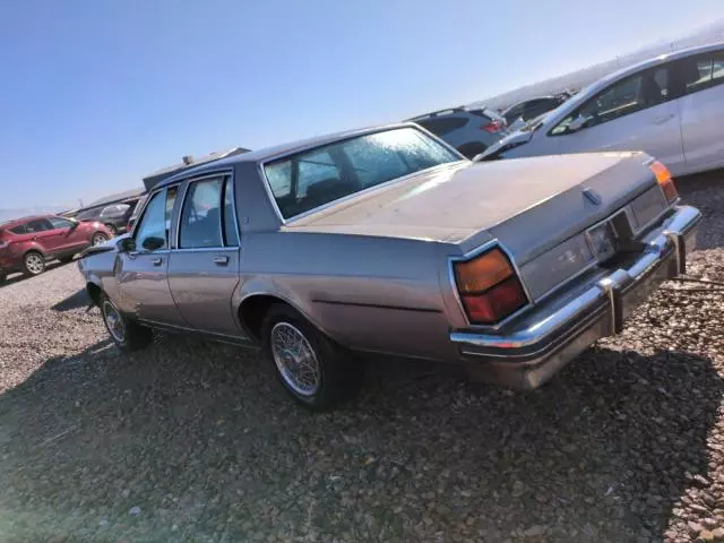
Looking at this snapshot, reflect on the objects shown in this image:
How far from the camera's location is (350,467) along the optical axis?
297cm

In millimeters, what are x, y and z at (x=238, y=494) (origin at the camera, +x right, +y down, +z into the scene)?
(-636, 1148, 2977)

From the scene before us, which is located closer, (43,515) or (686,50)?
(43,515)

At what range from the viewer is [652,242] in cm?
297

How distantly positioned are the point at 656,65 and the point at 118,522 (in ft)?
22.4

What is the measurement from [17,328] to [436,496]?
801 cm

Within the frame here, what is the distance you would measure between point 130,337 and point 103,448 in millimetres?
1866

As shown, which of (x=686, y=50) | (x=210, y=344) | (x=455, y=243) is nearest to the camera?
(x=455, y=243)

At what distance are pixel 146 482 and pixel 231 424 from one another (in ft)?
2.02

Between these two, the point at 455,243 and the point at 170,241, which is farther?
the point at 170,241

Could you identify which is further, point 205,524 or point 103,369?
point 103,369

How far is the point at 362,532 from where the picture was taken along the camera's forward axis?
2496 mm

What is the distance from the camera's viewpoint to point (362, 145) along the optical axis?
156 inches

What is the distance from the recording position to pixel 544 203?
2711 millimetres

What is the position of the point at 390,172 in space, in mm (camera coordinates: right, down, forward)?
(191, -655, 3836)

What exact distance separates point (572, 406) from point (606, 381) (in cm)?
30

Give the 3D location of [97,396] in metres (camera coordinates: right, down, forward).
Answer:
(-2.22, 1.05, 4.88)

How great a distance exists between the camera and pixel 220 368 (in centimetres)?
476

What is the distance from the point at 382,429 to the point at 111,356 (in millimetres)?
3785

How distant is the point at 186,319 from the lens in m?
4.36

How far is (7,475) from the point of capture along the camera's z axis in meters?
3.85

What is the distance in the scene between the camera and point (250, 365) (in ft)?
15.1

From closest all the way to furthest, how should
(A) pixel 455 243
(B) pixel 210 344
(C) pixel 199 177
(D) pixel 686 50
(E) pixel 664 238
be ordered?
(A) pixel 455 243 → (E) pixel 664 238 → (C) pixel 199 177 → (B) pixel 210 344 → (D) pixel 686 50
